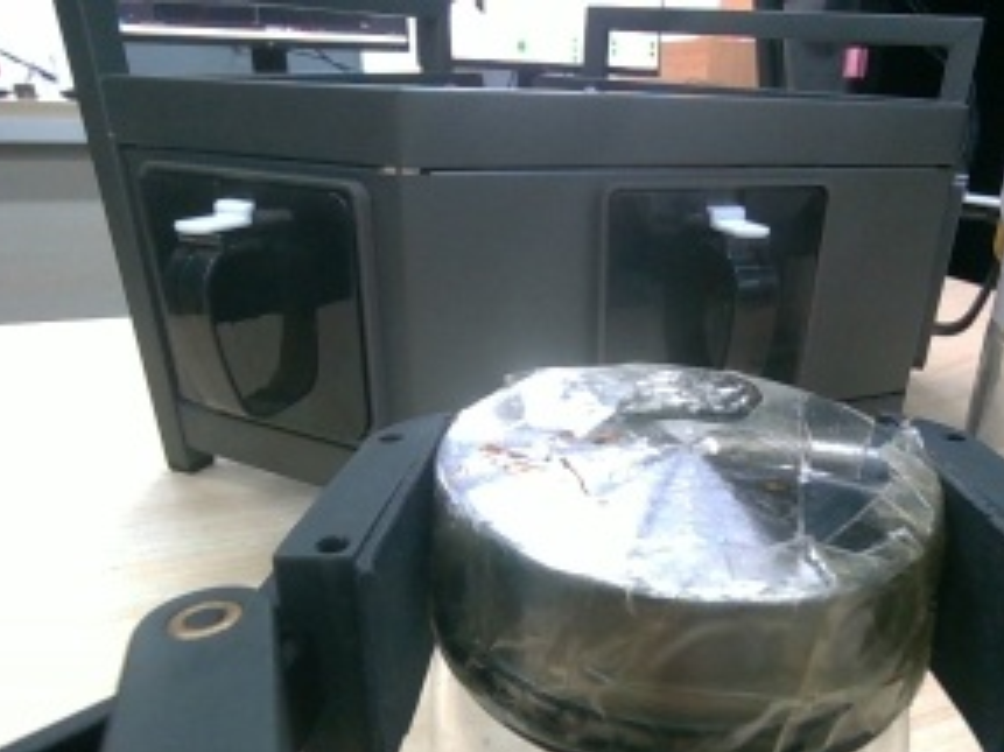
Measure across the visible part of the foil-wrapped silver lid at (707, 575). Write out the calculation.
Real size ~ 5.0 cm
Edge pixels: (435, 575), (935, 575)
Size in pixels = 935 - 435 = 500 px
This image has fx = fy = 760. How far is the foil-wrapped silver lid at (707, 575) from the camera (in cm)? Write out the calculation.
Depth = focal length * real size / size in pixels = 760 * 5.0 / 500 = 7.6 cm
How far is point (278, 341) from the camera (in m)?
0.210
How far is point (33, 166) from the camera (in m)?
1.312
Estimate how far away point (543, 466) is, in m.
0.084
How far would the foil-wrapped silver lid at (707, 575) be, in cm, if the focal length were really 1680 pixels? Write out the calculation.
Depth = focal length * real size / size in pixels = 1680 * 5.0 / 500 = 16.8 cm
